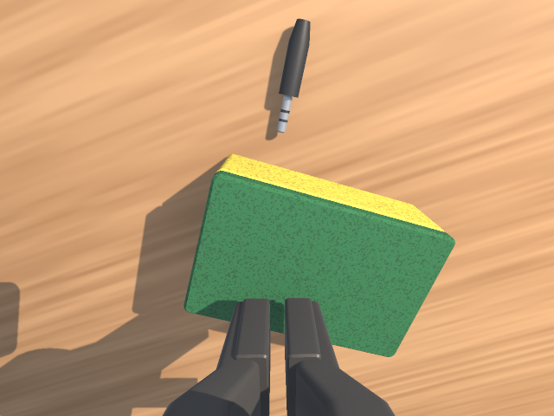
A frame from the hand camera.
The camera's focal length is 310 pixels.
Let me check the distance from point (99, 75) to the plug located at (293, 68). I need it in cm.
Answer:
7 centimeters
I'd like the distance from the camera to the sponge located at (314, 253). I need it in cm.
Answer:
11 centimeters
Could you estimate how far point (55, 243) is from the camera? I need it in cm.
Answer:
14 centimeters
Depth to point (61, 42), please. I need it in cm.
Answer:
12 centimeters
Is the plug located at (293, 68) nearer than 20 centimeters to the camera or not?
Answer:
Yes
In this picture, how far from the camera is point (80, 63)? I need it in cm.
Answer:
12 centimeters
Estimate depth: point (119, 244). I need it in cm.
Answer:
14 centimeters
